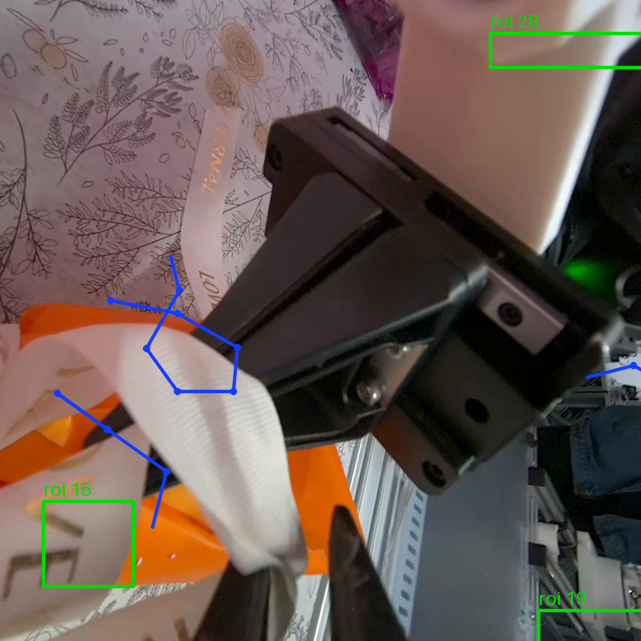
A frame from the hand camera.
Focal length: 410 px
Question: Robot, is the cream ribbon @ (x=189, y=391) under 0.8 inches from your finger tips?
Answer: No.

